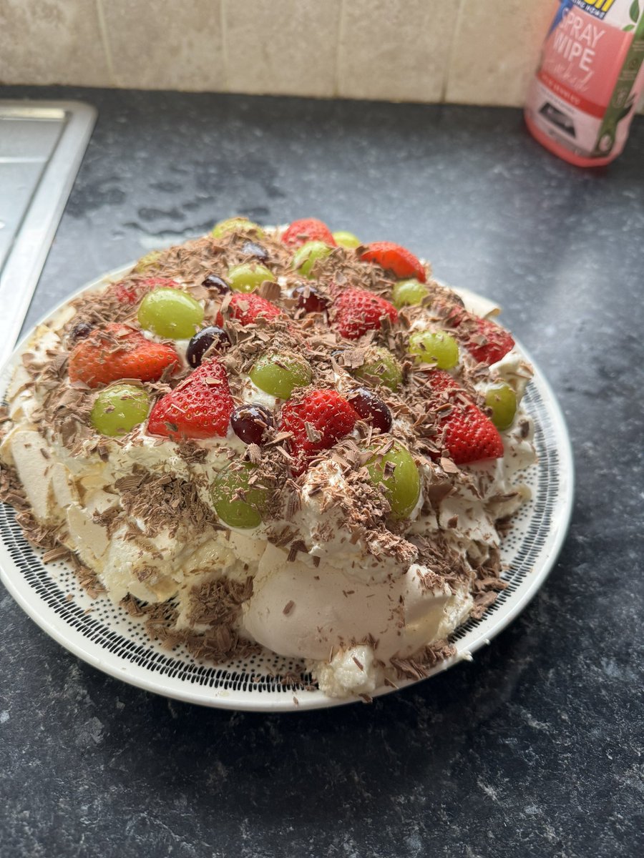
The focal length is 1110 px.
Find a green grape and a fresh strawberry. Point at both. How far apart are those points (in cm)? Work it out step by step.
Green grape: at (396, 479), depth ≈ 37.1 cm
Fresh strawberry: at (119, 357), depth ≈ 39.6 cm
Offset in the image plane ≈ 10.6 cm
Depth offset = 39.6 - 37.1 = 2.5 cm
Distance = √(offset in the image plane² + depth offset²) = √(10.6² + 2.5²) = 10.9 cm
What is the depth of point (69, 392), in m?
0.39
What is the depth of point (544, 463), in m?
0.44
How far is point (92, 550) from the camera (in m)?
0.39
